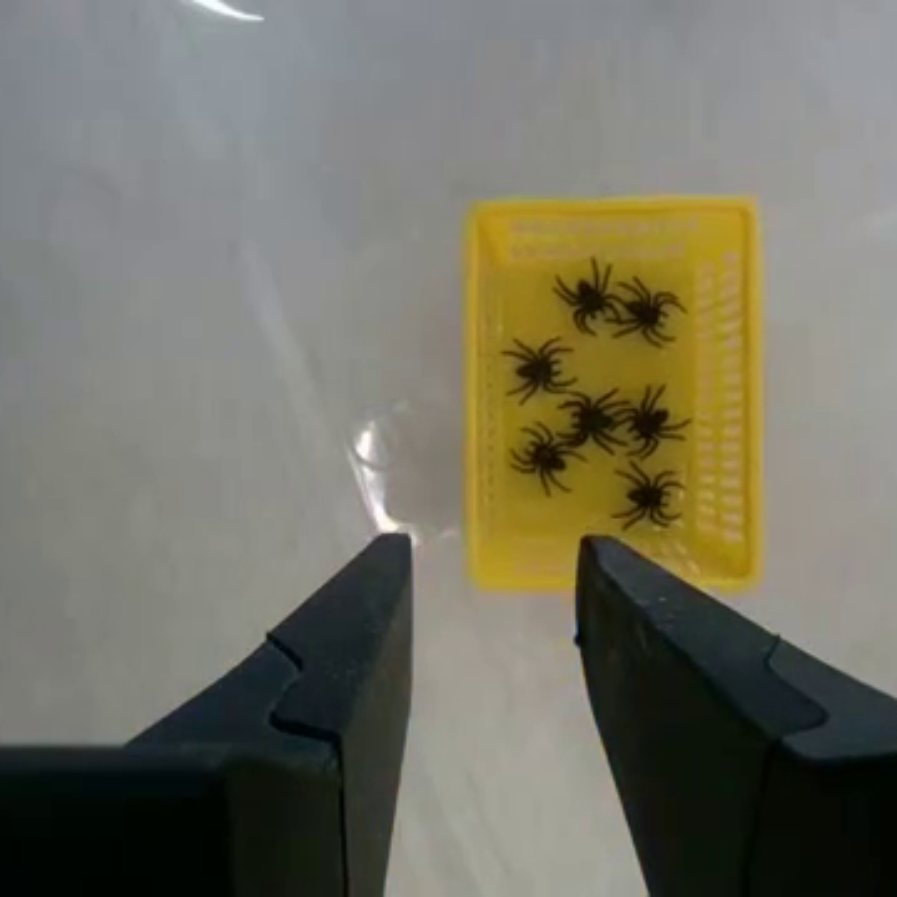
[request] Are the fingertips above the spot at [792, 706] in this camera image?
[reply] Yes.
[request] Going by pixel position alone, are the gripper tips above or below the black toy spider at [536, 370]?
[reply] Below.
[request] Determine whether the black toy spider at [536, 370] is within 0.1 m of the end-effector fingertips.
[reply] No.
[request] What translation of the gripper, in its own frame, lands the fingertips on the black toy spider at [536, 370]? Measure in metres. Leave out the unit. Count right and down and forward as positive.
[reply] (0.034, 0.041, 0.260)
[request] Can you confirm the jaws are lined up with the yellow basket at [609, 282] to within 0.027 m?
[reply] No.
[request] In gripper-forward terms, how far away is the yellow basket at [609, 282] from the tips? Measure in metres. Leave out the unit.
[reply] 0.272
